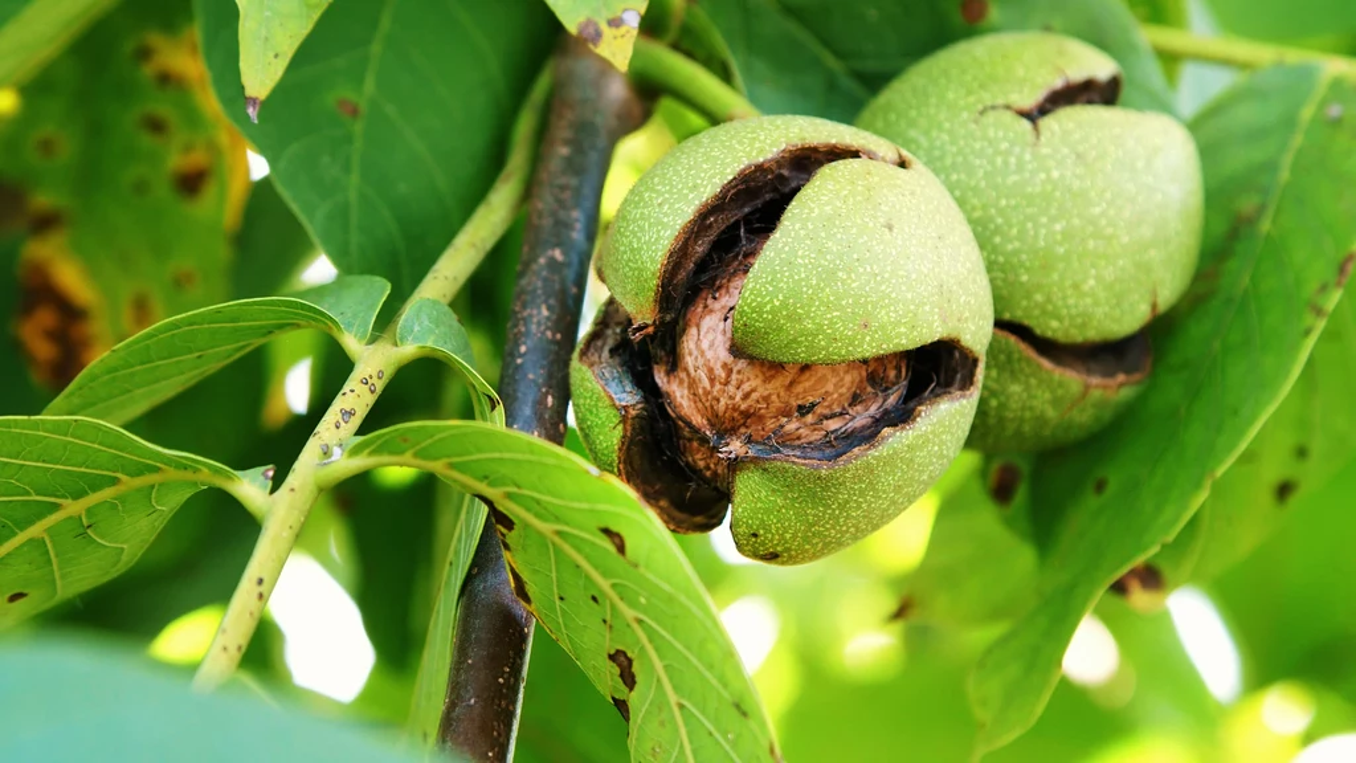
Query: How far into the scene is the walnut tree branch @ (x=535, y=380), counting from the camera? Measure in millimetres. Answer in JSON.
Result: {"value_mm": 247}
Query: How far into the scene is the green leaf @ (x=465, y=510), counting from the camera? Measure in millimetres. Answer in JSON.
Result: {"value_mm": 229}
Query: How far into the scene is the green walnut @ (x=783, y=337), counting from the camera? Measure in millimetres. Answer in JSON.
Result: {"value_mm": 229}
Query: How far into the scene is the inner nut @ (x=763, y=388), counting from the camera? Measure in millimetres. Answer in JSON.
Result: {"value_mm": 239}
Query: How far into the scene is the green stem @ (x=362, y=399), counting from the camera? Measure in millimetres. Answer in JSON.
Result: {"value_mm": 225}
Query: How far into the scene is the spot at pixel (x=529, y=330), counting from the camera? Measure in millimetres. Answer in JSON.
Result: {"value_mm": 253}
